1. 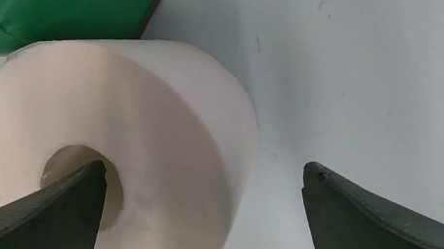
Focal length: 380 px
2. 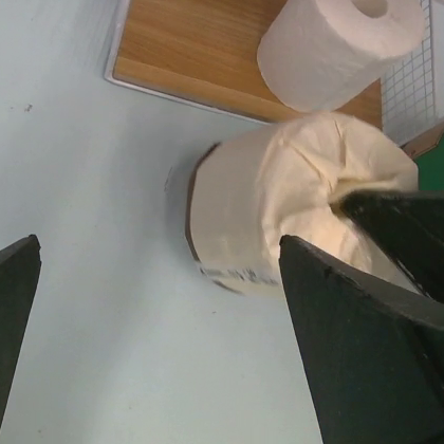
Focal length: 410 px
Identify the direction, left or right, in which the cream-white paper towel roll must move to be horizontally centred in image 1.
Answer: right
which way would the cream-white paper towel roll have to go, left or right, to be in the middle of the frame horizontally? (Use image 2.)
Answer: left
